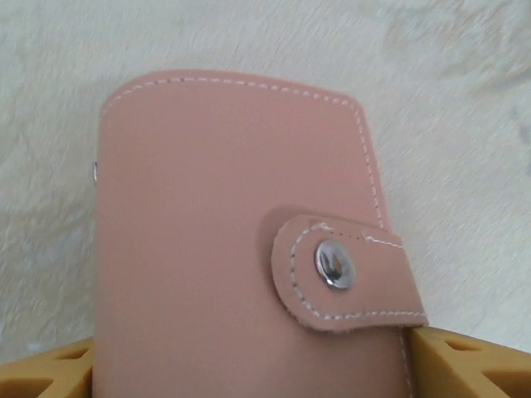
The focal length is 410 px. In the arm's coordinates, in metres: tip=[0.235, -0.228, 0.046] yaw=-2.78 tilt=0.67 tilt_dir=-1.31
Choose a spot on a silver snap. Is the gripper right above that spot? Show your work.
Silver snap: pixel (334, 267)
Spot straight below the gripper: (264, 347)
Error right in the picture ≈ 0.010 m
Error up in the picture ≈ 0.018 m
Picture right, in the arm's axes = (cos(yaw), sin(yaw)) = (cos(-2.78), sin(-2.78)) = (-0.935, -0.354)
Picture up, in the arm's axes = (-sin(yaw), cos(yaw)) = (0.354, -0.935)
Move = error right × picture right + error up × picture up = 0.010 × (-0.935, -0.354) + 0.018 × (0.354, -0.935) = (-0.003, -0.020) m
New position = tip + move = (0.235, -0.228) + (-0.003, -0.020) = (0.232, -0.248) m
Distance to move = √((-0.003)² + (-0.020)²) = 0.02022 m
Lined up (within 0.02 m)? 0.02022 ≥ 0.02, so no
